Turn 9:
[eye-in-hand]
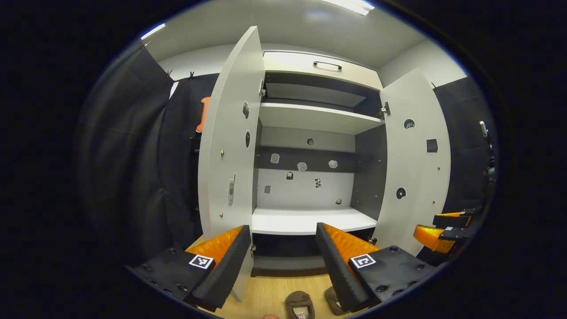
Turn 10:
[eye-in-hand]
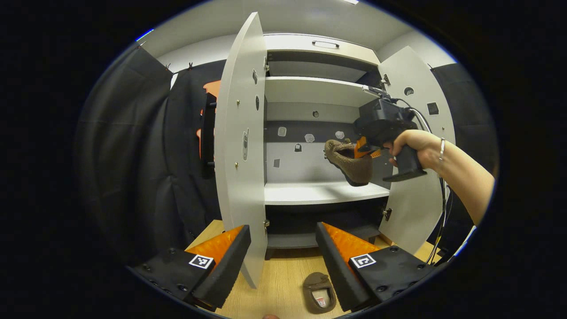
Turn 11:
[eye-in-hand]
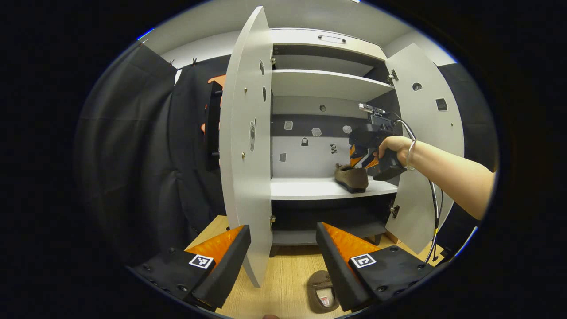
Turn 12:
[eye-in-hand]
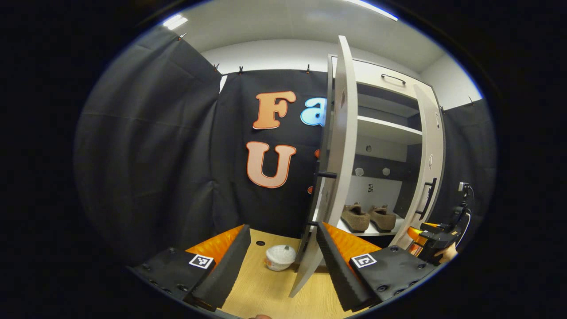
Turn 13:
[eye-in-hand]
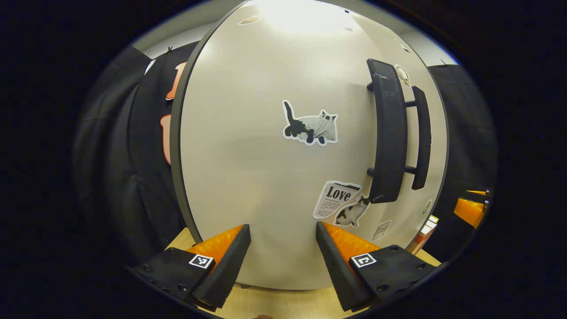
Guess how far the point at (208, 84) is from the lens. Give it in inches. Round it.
roughly 5 inches
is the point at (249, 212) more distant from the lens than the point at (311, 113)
yep
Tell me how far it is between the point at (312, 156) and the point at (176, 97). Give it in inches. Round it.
roughly 8 inches
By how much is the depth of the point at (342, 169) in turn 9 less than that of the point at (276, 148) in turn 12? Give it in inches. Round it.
8 inches
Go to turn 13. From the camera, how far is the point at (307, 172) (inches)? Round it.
roughly 6 inches
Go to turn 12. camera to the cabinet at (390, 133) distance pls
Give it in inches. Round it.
roughly 19 inches
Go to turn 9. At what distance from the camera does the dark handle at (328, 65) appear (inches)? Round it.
roughly 18 inches
